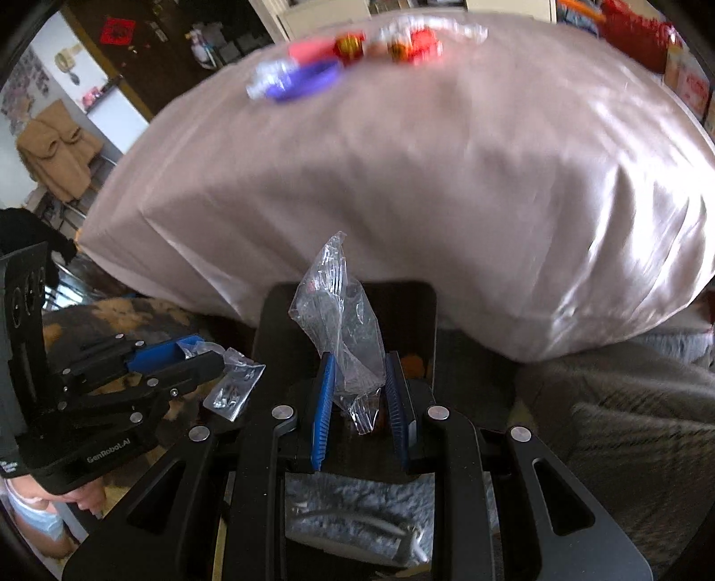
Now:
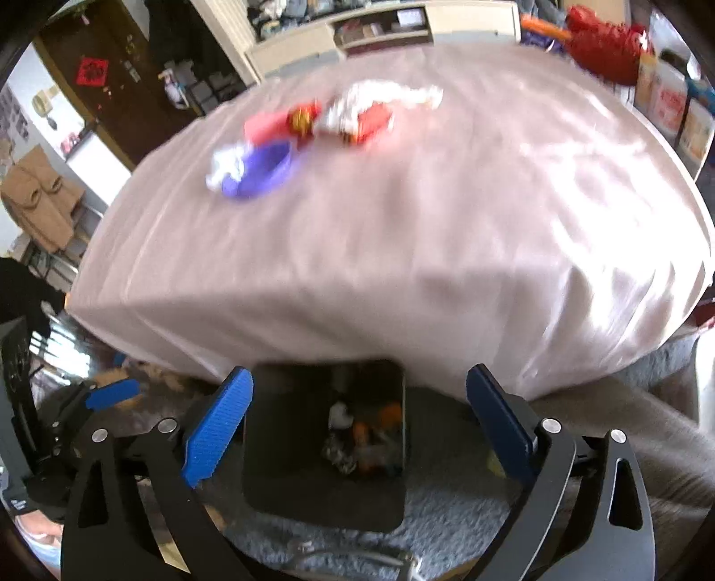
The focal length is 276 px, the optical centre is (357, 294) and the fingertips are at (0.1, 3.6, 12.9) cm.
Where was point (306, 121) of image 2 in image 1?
[355, 43]
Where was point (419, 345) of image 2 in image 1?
[463, 246]
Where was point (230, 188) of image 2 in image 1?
[273, 93]
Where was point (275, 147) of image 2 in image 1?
[321, 64]
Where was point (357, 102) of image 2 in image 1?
[409, 24]
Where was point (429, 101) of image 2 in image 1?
[475, 37]
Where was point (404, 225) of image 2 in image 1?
[458, 113]
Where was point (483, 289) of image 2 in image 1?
[538, 171]
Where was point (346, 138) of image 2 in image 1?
[397, 52]
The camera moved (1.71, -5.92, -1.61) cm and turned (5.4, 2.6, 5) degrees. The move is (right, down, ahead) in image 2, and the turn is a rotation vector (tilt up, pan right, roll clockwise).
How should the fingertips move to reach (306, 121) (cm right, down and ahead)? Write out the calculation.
Match in image 1: (355, 43)
Lens distortion: too large to triangulate
Depth: about 22.8 cm
Right of the camera: about -4.9 cm
Down from the camera: about -16.9 cm
From the fingertips = (right, down, depth) - fingertips = (-4.9, -16.9, 22.8) - (0.1, 3.6, 12.9) = (-5.0, -20.5, 9.9) cm
Between the fingers? no
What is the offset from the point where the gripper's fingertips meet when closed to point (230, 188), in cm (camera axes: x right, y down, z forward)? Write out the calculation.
Match in image 1: (273, 93)
Lens distortion: too large to triangulate
Depth: about 22.2 cm
Right of the camera: about -11.7 cm
Down from the camera: about -9.7 cm
From the fingertips = (right, down, depth) - fingertips = (-11.7, -9.7, 22.2) - (0.1, 3.6, 12.9) = (-11.8, -13.3, 9.3) cm
Between the fingers? no
